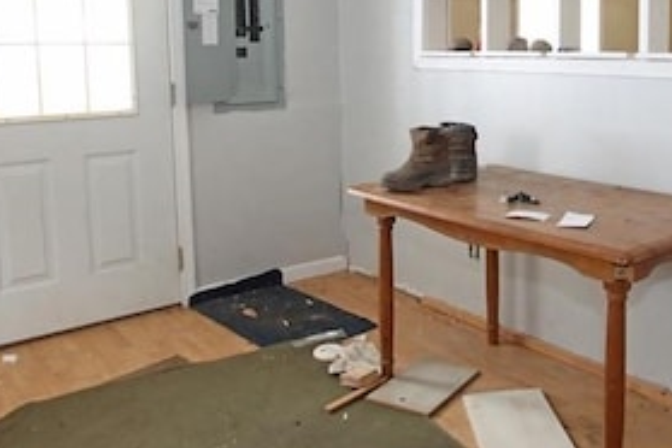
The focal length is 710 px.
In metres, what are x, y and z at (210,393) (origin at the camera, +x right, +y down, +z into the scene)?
(-0.44, 0.61, 2.91)

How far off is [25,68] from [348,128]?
1606mm

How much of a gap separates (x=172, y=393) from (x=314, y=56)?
6.25ft

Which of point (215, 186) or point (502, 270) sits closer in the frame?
point (502, 270)

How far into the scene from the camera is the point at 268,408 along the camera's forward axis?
2763mm

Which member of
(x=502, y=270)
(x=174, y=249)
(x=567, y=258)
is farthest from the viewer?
(x=174, y=249)

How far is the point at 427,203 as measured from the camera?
2463 millimetres

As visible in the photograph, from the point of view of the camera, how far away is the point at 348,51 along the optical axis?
3962 mm

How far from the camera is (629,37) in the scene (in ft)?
17.2

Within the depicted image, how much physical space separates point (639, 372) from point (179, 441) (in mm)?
1642

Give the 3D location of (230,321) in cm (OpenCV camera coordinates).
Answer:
(-47, 44, 362)

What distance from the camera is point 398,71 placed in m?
3.63

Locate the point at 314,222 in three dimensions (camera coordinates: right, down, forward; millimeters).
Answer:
(-100, -25, 4169)

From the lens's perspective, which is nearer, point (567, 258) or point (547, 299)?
point (567, 258)

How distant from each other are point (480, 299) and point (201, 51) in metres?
1.82

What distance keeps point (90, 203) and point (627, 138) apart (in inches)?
94.8

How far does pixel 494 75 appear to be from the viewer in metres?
3.06

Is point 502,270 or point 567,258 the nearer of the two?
point 567,258

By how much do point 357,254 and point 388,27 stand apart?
1.33 meters

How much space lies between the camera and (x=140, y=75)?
11.5 feet

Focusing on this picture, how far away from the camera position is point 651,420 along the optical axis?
2.45m

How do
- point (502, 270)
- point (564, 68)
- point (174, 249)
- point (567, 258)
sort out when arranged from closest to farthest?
point (567, 258) < point (564, 68) < point (502, 270) < point (174, 249)

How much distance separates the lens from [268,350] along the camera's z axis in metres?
3.26
